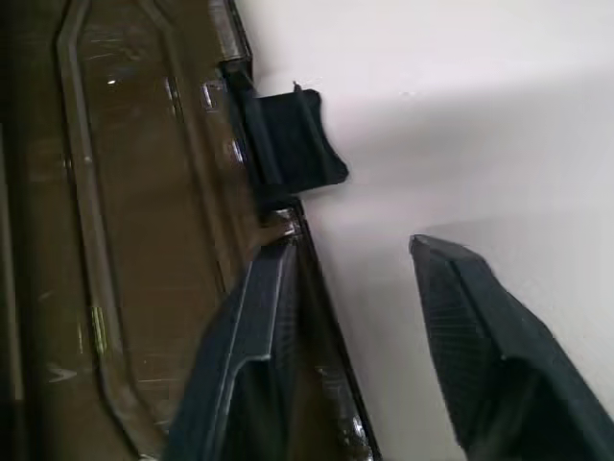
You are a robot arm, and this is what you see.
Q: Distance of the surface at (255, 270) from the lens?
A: ~7.5 cm
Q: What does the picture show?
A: It shows a close view of a gripper's dark fingers near the edge of a glossy brown, ridged plastic object with a black tab, on a white surface.
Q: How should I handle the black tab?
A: Press or lift it gently at its free edge so you don't snap it where it joins the edge.
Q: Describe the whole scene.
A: A dark, shiny brown plastic object with raised ridges fills the left side, on a plain white surface. A small black tab sticks out from its edge. Two dark gripper fingers reach in from the bottom, one over the object's edge and the other over the white surface.
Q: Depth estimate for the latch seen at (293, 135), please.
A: ~11.4 cm
